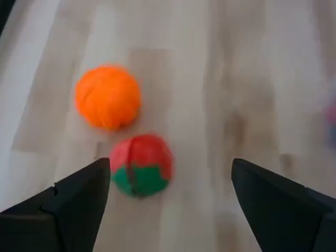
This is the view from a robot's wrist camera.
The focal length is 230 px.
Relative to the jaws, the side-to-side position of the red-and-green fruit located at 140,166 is 1.7 centimeters to the left.
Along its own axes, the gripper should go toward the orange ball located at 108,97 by 4.2 centimeters to the left and 2.0 centimeters up.
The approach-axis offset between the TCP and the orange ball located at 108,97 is 6.6 centimeters.
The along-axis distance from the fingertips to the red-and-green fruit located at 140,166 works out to 2.8 centimeters.
